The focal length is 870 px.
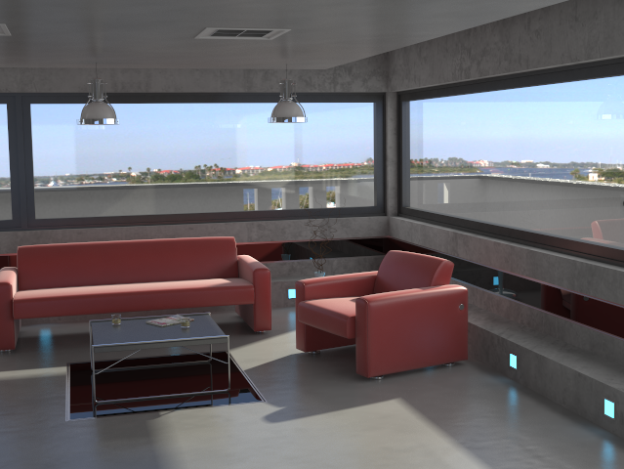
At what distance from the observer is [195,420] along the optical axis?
5976 millimetres

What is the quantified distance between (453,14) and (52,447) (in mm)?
3649

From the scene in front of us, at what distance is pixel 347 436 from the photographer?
5.63m

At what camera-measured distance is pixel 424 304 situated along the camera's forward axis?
703 cm

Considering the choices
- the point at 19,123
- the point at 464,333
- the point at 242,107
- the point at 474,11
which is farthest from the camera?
the point at 242,107

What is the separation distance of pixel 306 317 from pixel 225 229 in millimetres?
2839

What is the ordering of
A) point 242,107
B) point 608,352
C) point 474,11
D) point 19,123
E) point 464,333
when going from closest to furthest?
point 474,11 → point 608,352 → point 464,333 → point 19,123 → point 242,107

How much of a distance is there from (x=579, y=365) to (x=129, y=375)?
3.55 meters

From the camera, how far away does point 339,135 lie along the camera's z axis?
10396 mm

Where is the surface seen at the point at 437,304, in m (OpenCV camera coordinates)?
(1.03, 0.57, 7.10)

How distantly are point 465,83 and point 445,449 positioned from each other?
4341 millimetres

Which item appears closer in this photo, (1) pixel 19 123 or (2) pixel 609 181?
(2) pixel 609 181

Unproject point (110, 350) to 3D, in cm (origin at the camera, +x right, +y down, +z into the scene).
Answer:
(-148, 85, 636)

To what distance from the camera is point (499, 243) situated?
25.6ft

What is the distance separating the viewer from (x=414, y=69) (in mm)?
9521

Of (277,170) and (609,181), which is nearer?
(609,181)

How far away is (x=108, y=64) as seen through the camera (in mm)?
8148

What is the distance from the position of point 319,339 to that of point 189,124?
3.42 metres

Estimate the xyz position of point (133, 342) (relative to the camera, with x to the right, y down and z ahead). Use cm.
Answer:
(-133, 80, 643)

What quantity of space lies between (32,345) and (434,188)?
14.9 ft

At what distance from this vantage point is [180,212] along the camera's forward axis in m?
9.98

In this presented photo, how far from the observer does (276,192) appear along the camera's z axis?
1026 centimetres

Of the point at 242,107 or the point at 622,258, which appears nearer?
the point at 622,258
